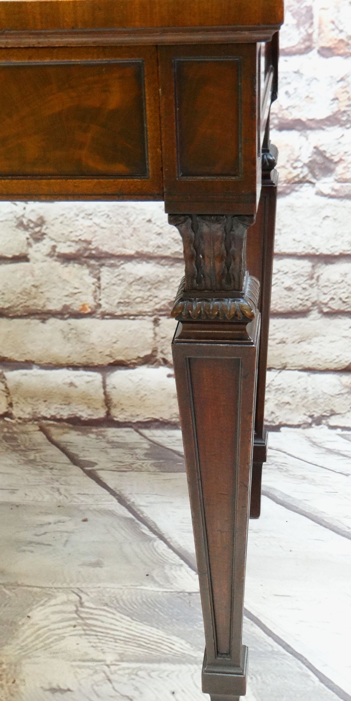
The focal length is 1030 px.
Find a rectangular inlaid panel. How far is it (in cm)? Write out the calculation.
Location: (218, 475)
Endpoints: (214, 359), (223, 654)
Apparent span = sqrt((223 - 214)^2 + (654 - 359)^2) = 295 px
True span: about 32.3 cm
Depth = focal length * true span / apparent span = 1030 * 32.3 / 295 = 112.8 cm
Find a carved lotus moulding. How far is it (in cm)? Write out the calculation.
Location: (218, 303)
Endpoints: (172, 308), (258, 300)
Apparent span = sqrt((258 - 172)^2 + (308 - 300)^2) = 86 px
True span: about 8.8 cm
Depth = focal length * true span / apparent span = 1030 * 8.8 / 86 = 105.4 cm
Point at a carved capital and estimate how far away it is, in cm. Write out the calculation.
Location: (214, 269)
Endpoints: (207, 216), (221, 320)
Apparent span = sqrt((221 - 207)^2 + (320 - 216)^2) = 105 px
True span: about 10.6 cm
Depth = focal length * true span / apparent span = 1030 * 10.6 / 105 = 104.0 cm
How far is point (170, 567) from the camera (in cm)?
163.8
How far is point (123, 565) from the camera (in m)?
1.643
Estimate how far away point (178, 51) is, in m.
0.959
